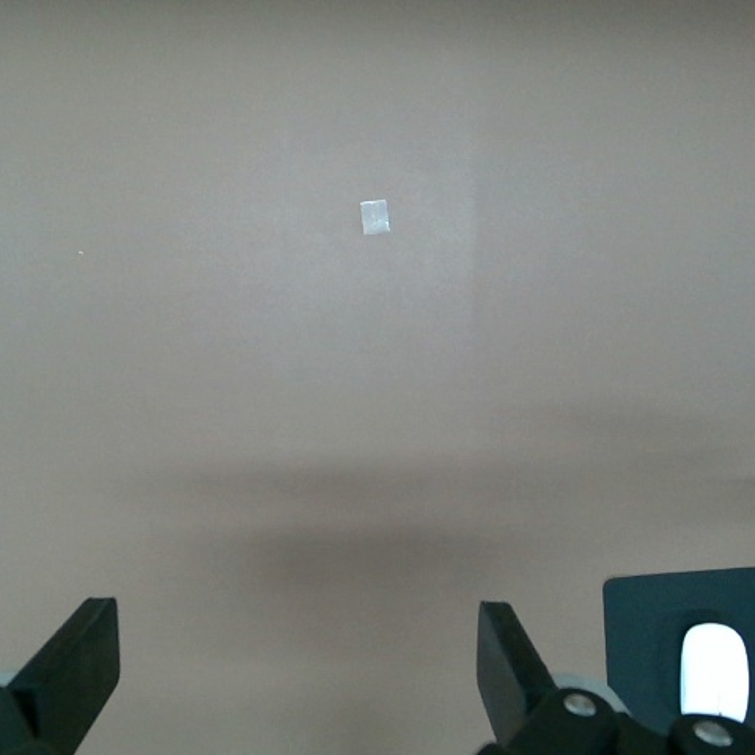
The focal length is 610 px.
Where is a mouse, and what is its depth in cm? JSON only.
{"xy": [713, 656], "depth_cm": 56.3}
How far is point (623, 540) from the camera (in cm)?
57.9
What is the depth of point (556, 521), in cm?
58.1
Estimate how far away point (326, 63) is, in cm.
54.8
